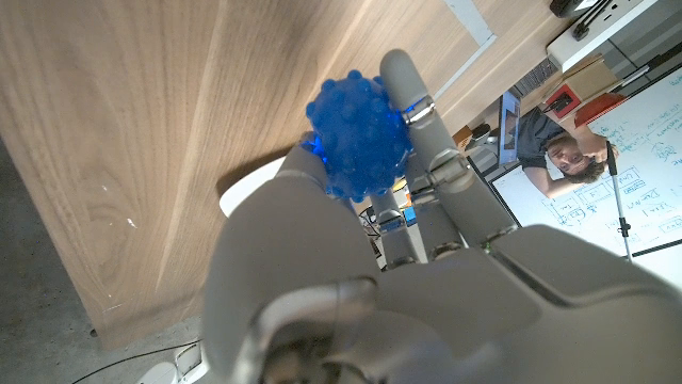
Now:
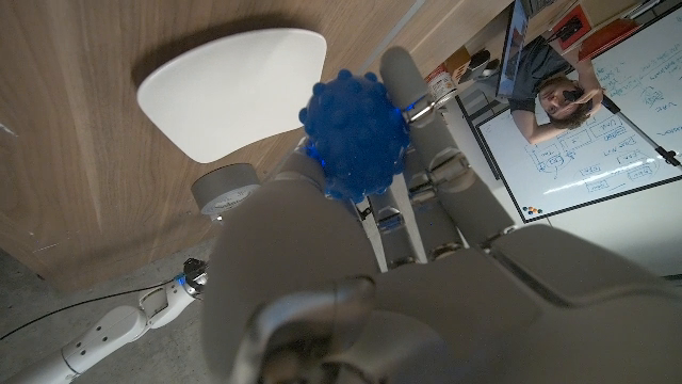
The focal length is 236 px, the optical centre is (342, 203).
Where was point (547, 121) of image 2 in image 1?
[561, 176]
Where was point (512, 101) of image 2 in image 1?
[521, 159]
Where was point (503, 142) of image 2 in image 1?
[519, 196]
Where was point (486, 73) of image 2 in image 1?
[490, 139]
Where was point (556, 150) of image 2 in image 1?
[576, 204]
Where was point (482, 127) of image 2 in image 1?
[495, 183]
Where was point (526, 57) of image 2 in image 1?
[527, 122]
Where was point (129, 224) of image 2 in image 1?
[177, 286]
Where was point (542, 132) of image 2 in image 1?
[558, 187]
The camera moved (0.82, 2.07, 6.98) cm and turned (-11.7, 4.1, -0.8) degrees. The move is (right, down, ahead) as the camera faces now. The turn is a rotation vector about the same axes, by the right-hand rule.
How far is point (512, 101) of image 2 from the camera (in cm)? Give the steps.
In image 1: (521, 159)
Lens distortion: small, but non-square pixels can throw off triangulation
Depth by eye ≈ 151.8 cm
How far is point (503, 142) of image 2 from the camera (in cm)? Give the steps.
In image 1: (519, 196)
Lens distortion: small
With the camera's turn undone = (519, 196) rotated by (11.7, -4.1, 0.8) degrees = (498, 151)
Parallax in y = 151 − 142 = 9 px, too small to triangulate
Depth by eye ≈ 177.8 cm
